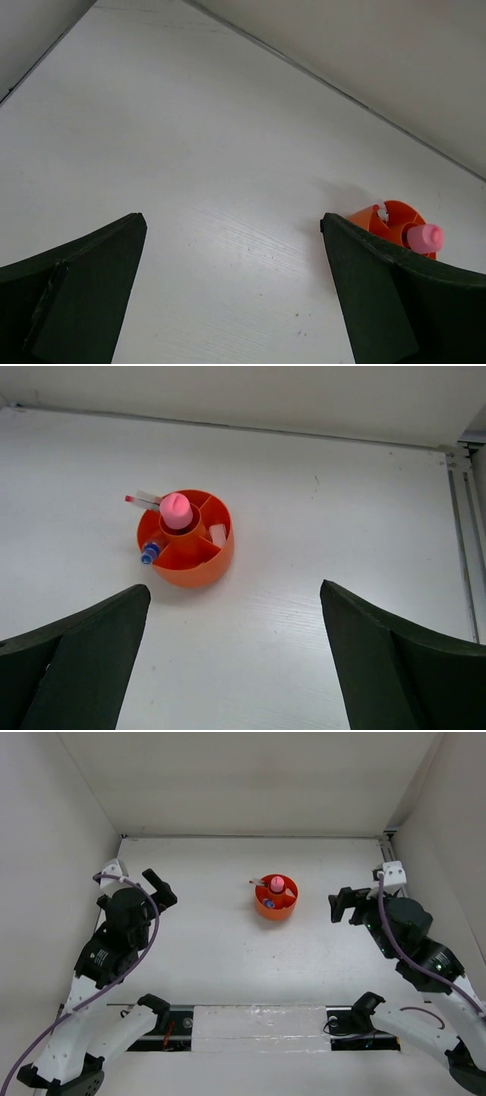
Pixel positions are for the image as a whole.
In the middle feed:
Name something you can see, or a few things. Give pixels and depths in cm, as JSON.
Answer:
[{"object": "blue-capped bottle", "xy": [149, 552], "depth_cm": 40.6}, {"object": "pink-capped tube", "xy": [176, 511], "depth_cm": 41.3}]

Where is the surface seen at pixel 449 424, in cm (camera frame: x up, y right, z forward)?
(25.4, 41.3, 59.9)

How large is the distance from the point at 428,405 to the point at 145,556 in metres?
0.595

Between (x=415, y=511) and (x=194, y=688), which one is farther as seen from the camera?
(x=415, y=511)

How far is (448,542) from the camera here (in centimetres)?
53.1

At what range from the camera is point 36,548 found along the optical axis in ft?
1.853

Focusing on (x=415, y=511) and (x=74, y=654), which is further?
(x=415, y=511)

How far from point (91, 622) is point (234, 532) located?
47.2 cm

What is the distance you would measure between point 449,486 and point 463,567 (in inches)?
6.97

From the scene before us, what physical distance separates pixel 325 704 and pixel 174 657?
9.02 inches

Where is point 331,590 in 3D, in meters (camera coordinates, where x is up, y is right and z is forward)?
(-0.018, 0.039, 0.134)

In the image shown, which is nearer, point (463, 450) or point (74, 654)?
point (74, 654)

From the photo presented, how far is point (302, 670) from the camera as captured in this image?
440mm

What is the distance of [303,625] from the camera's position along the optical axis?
0.472m

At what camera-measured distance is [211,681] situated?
0.438 metres

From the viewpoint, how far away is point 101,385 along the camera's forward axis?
27.28 inches

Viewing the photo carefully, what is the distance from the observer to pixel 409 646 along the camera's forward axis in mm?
71

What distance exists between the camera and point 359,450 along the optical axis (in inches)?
25.58
